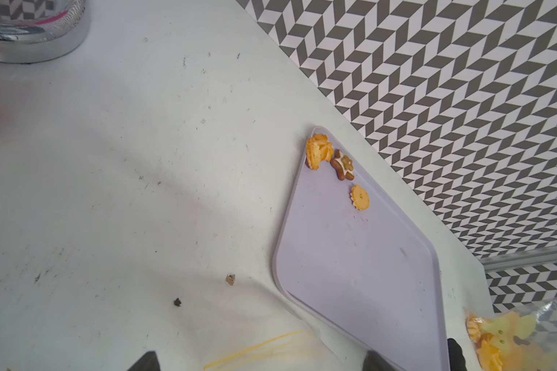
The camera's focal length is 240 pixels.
Must the jaws be moved left so they line up with the tray near <351, 259>? Write 1 for yes and 0 for no.
0
If I'm looking through this camera, how far away is the tray near <351, 259>?
36.5 cm.
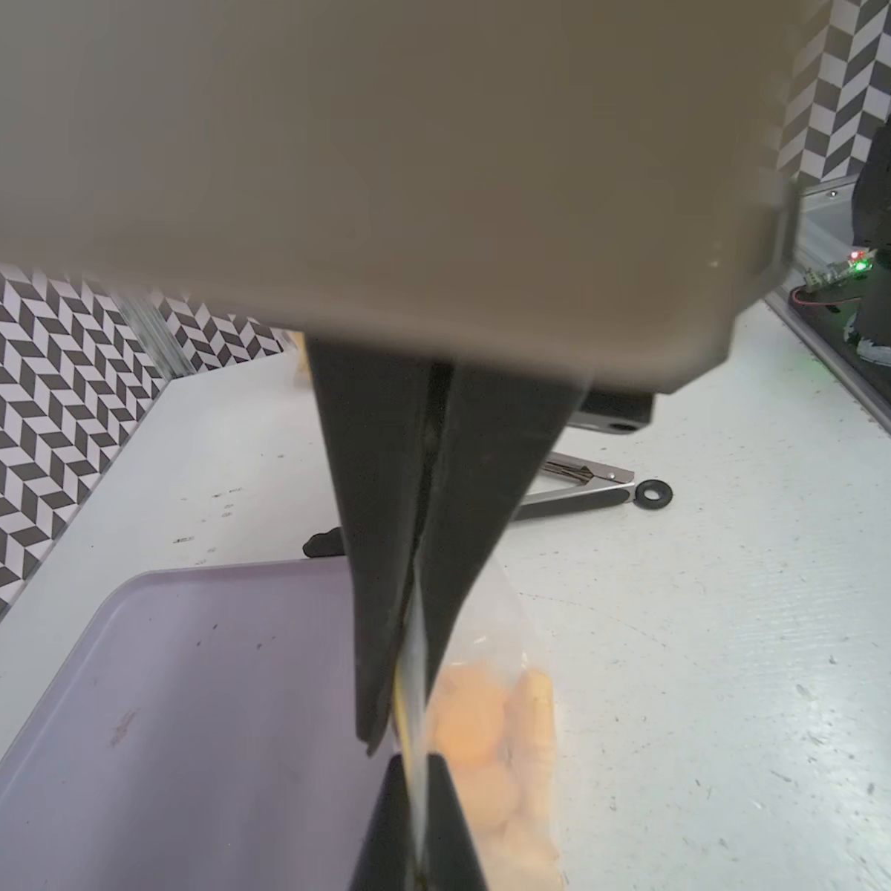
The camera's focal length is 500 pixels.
Must the jaws be moved left so they line up with the tray near <181, 731>? Write 1 for yes and 0 for no.
1
If I'm looking through this camera, how far away is the tray near <181, 731>?
30.7 cm.
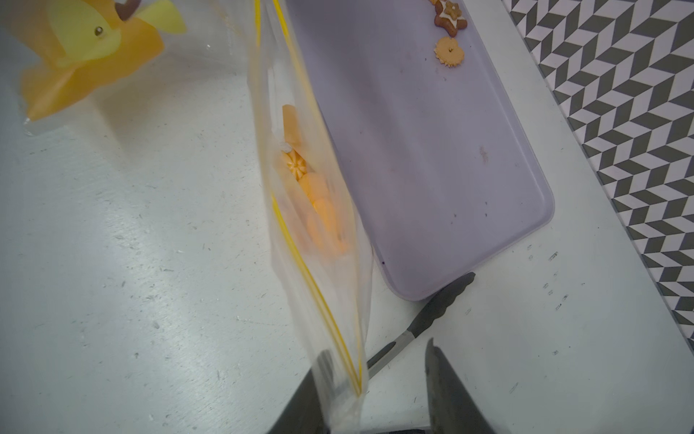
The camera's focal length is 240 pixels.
Must the jaws be moved left so they line up with the round cookie? Write 1 for yes and 0 for no.
0
If I'm looking through this camera, how far away is the round cookie?
37.1 cm.
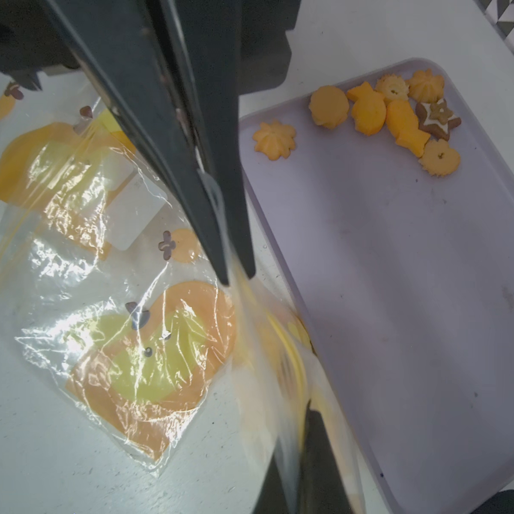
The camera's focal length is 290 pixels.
Must the jaws be moved left so they line up with the lilac plastic tray near <452, 311>? Write 1 for yes and 0 for no.
0
If I'm looking through this camera, how far away is the lilac plastic tray near <452, 311>?
28.6 cm.
